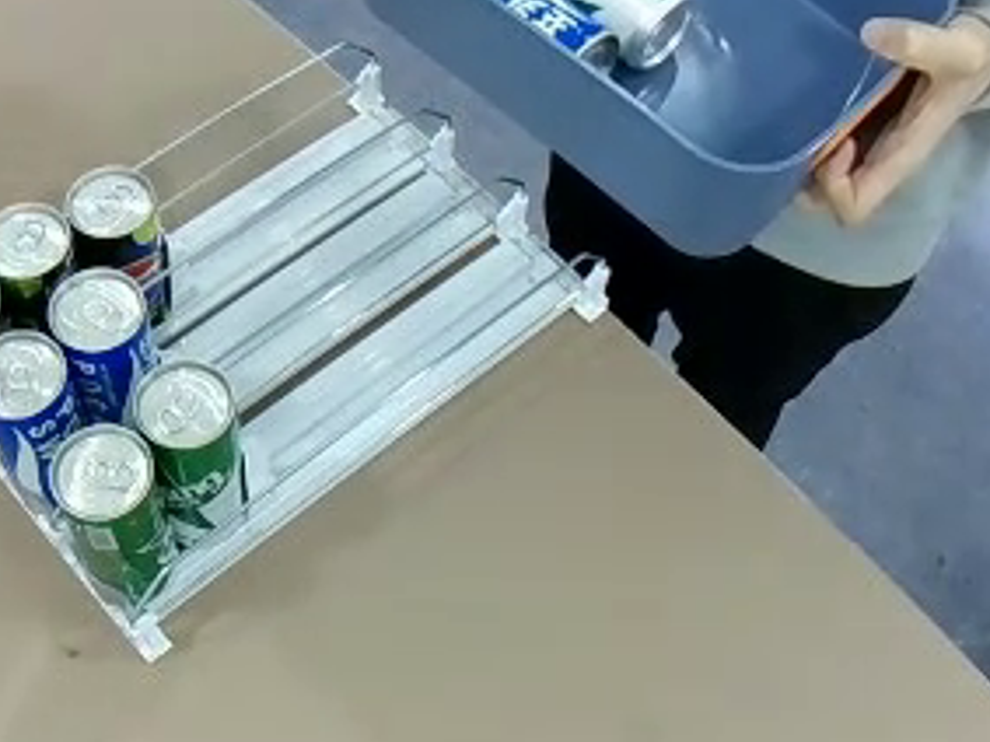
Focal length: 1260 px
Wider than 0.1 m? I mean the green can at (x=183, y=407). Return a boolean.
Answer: False
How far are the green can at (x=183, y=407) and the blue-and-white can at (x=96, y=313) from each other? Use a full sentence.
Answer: The estimated distance from the blue-and-white can at (x=96, y=313) to the green can at (x=183, y=407) is 0.075 m.
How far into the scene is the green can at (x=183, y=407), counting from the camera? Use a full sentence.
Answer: The distance from the camera to the green can at (x=183, y=407) is 0.623 m.
